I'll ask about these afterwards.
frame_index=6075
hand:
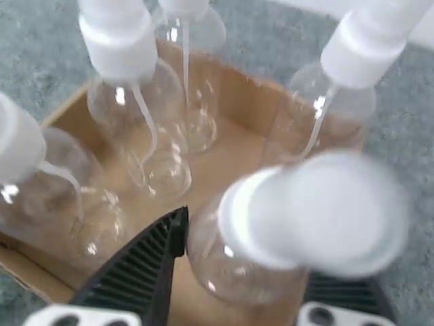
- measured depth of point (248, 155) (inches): 9
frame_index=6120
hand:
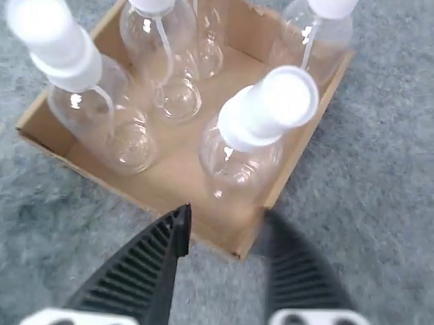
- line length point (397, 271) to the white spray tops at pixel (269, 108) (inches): 7
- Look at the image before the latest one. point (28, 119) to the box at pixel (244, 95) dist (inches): 6
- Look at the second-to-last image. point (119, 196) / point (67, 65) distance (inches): 5
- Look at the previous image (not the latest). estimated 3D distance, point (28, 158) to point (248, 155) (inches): 6
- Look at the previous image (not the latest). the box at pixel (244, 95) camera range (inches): 8
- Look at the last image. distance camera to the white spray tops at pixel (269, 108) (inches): 4
